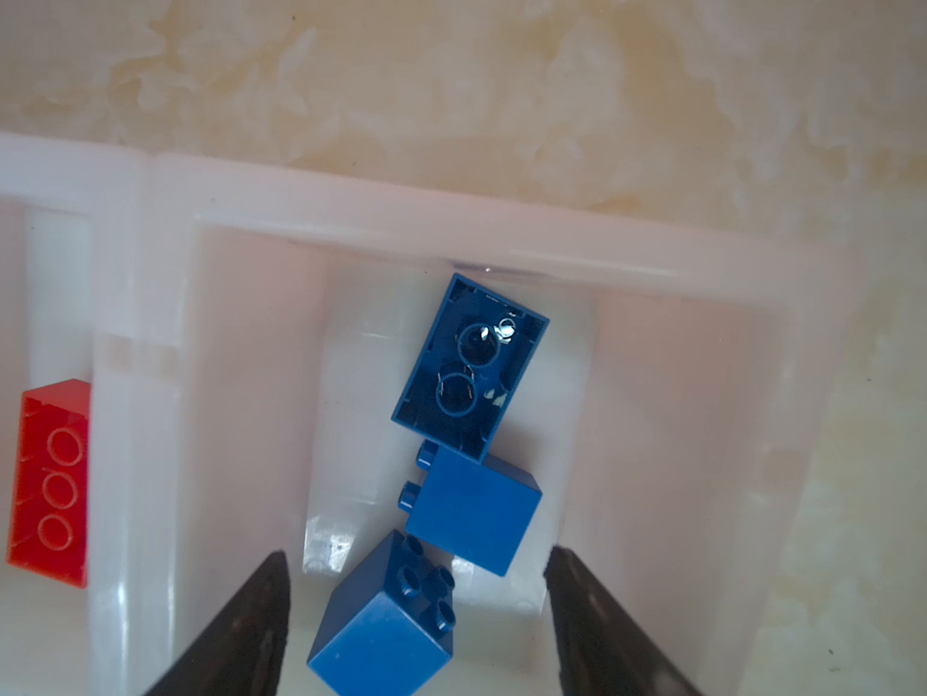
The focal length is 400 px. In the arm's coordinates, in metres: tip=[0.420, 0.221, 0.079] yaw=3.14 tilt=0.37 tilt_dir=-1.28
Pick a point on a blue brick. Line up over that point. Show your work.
Blue brick: at (474, 503)
Where the gripper would land: (427, 486)
Error right in the image ~ 0.016 m
Error up in the image ~ -0.006 m
Image right, in the arm's axes = (cos(yaw), sin(yaw)) = (cos(3.14), sin(3.14)) = (-1.000, 0.002)
Image up, in the arm's axes = (-sin(yaw), cos(yaw)) = (-0.002, -1.000)
Move = error right * image right + error up * image up = 0.016 * (-1.000, 0.002) + (-0.006) * (-0.002, -1.000) = (-0.016, 0.006) m
New position = tip + move = (0.420, 0.221) + (-0.016, 0.006) = (0.404, 0.227) m
Length of the move = sqrt((-0.016)**2 + 0.006**2) = 0.017 m
Already lined up (within 0.02 m)? 0.017 < 0.02, so yes
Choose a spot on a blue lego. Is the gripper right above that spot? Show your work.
Blue lego: at (482, 340)
Where the gripper would land: (427, 486)
Error right in the image ~ 0.018 m
Error up in the image ~ 0.047 m
Image right, in the arm's axes = (cos(yaw), sin(yaw)) = (cos(3.14), sin(3.14)) = (-1.000, 0.002)
Image up, in the arm's axes = (-sin(yaw), cos(yaw)) = (-0.002, -1.000)
Move = error right * image right + error up * image up = 0.018 * (-1.000, 0.002) + 0.047 * (-0.002, -1.000) = (-0.018, -0.047) m
New position = tip + move = (0.420, 0.221) + (-0.018, -0.047) = (0.402, 0.174) m
Length of the move = sqrt((-0.018)**2 + (-0.047)**2) = 0.050 m
Lined up (within 0.02 m)? 0.050 >= 0.02, so no
